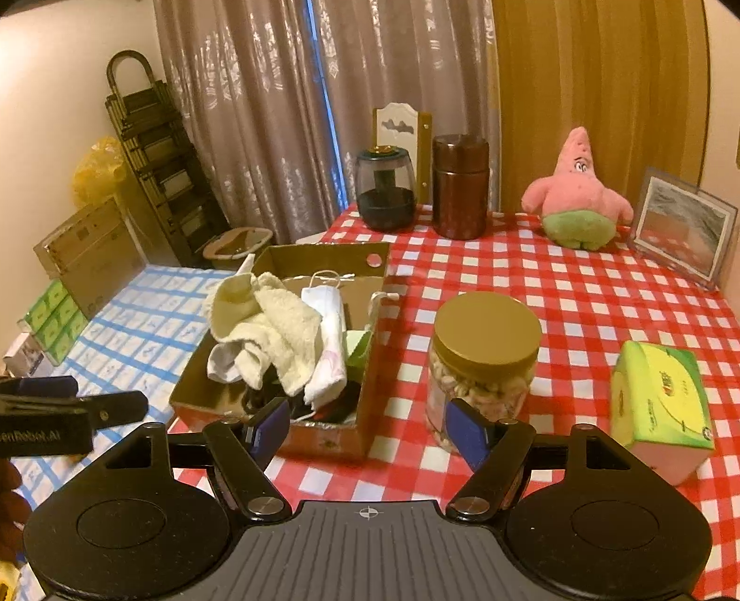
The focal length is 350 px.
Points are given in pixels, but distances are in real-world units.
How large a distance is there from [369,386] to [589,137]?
67.3 centimetres

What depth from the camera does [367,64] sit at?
4.444ft

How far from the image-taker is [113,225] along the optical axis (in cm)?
122.1

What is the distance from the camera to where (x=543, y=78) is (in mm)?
542

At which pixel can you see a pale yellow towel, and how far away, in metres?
(270, 334), 0.394 metres

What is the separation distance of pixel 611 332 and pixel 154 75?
2595mm

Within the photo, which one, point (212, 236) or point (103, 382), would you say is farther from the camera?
point (212, 236)

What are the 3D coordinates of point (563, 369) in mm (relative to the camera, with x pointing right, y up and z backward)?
(240, -83, -381)

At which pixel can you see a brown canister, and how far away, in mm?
[461, 186], 610 mm

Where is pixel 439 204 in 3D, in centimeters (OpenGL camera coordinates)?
(13.6, 18.9, -65.8)

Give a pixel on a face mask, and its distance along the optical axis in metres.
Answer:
(324, 296), 0.494 metres

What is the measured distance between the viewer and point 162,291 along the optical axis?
4.009 feet

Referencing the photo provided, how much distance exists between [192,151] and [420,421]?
2.27 meters

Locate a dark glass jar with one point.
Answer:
(385, 189)

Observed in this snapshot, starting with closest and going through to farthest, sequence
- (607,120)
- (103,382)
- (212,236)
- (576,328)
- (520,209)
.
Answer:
(576,328), (607,120), (520,209), (103,382), (212,236)

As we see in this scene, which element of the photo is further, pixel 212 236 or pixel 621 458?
pixel 212 236

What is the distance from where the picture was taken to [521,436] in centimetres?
8.3

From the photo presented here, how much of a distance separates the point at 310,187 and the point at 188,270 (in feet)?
2.73

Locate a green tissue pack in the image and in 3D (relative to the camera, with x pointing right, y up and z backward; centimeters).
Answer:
(660, 404), at (26.2, -8.9, -22.4)

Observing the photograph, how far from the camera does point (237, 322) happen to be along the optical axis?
0.41m

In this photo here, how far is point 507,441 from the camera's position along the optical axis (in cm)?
8.0

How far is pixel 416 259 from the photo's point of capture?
2.046ft

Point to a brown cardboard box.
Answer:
(369, 400)
